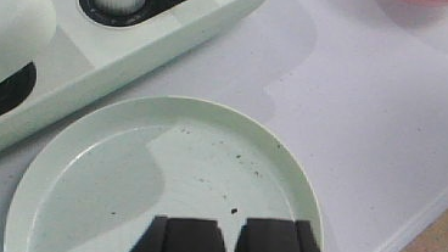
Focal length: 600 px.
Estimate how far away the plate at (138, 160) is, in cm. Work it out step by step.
Physical size ≈ 18.0 cm
Edges: (5, 239), (287, 151)
Apparent size = √((287 - 5)² + (239 - 151)²) = 295 px
Distance from the camera = focal length × physical size / apparent size = 600 × 18.0 / 295 = 36.6 cm
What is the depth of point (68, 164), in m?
0.38
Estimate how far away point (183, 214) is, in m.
0.39
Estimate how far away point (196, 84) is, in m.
0.44
